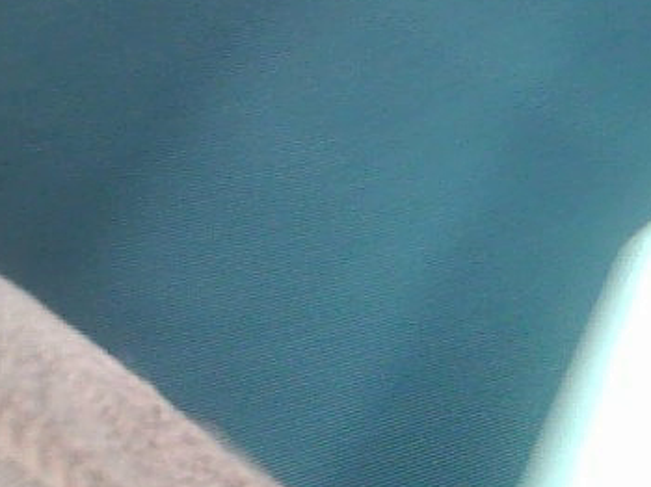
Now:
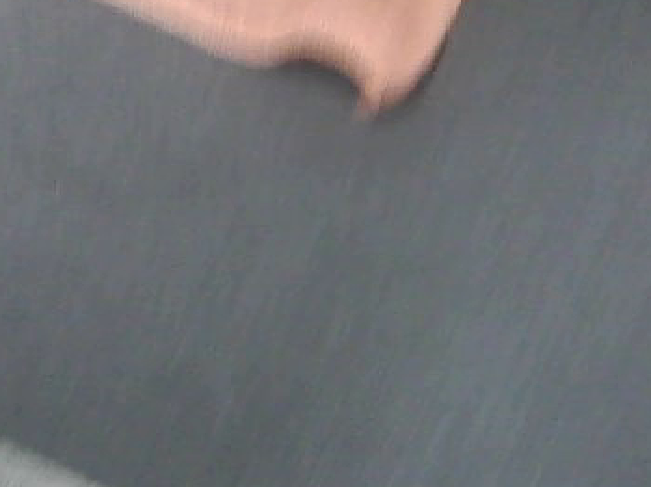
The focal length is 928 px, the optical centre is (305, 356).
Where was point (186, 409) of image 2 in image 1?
out of view
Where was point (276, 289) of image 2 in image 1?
out of view
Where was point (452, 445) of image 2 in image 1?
out of view
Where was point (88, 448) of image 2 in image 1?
out of view
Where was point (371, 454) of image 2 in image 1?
out of view
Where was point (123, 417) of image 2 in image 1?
out of view
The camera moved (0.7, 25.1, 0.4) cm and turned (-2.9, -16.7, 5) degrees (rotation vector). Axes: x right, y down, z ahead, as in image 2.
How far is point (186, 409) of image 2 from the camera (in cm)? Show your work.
Same point in image 1: out of view, so can't triangulate
Estimated depth ≈ 33.1 cm
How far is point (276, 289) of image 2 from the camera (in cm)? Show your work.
Same point in image 1: out of view, so can't triangulate
Estimated depth ≈ 34.3 cm
